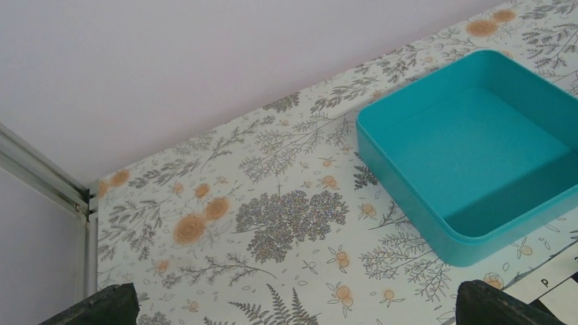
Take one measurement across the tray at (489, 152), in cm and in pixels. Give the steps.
Physical size ≈ 19.5 cm
Edges: (394, 199), (576, 98)
Size in pixels = sqrt((576 - 394)^2 + (199 - 98)^2) = 208 px
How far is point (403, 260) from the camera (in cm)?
33.1
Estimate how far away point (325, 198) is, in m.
0.391
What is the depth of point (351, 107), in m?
0.462
